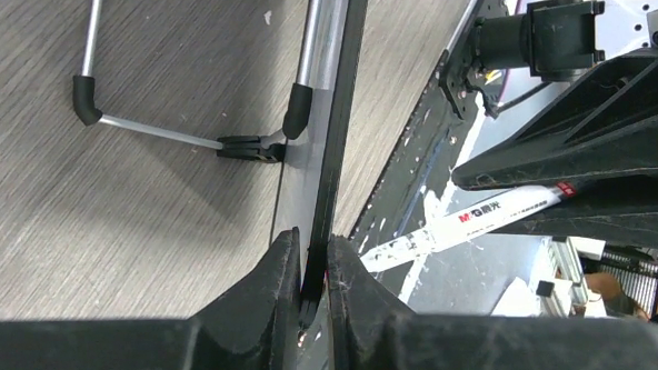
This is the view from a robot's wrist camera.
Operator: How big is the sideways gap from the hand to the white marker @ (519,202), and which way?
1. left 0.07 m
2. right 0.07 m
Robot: 2.
